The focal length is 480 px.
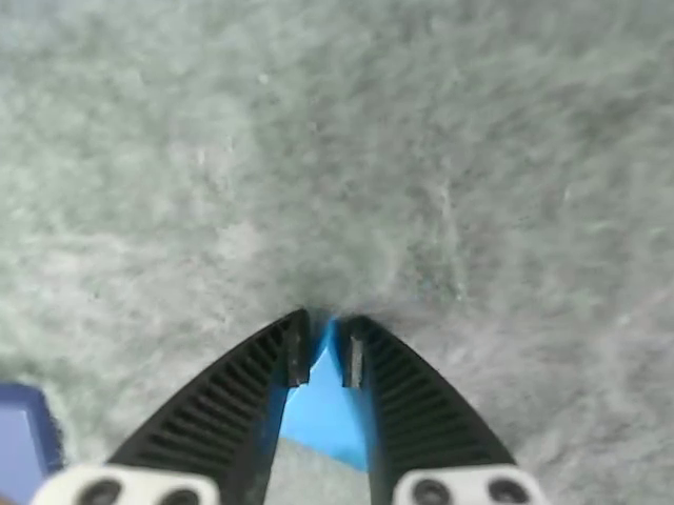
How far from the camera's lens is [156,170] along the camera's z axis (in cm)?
10.8

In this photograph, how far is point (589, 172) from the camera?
103 mm

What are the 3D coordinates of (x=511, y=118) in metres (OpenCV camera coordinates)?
(0.037, -0.027, 0.099)

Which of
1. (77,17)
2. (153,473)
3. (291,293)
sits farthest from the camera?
(291,293)

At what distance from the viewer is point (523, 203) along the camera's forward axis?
106mm

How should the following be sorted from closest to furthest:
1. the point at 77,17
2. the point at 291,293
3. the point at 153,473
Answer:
the point at 153,473 < the point at 77,17 < the point at 291,293

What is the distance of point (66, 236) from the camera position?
11.6 cm

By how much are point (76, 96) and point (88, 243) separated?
35 mm

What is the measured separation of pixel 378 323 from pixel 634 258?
61 mm

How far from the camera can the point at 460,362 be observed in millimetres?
124

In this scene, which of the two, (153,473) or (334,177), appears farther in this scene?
(334,177)

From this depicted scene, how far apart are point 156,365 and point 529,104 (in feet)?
0.36

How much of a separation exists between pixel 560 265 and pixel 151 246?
0.318 feet

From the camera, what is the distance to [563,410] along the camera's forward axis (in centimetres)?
12.8

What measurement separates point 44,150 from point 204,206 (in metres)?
0.04

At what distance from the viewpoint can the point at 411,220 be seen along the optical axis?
10.9 cm

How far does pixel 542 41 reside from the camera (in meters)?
0.09

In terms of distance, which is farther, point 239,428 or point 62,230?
point 62,230

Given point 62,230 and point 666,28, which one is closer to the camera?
point 666,28

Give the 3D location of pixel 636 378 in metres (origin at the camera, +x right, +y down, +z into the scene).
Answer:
(0.078, 0.034, 0.123)

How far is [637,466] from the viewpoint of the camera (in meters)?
0.14

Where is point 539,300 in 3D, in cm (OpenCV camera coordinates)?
(5.0, 1.3, 11.6)

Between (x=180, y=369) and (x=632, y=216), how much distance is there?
11.7 cm
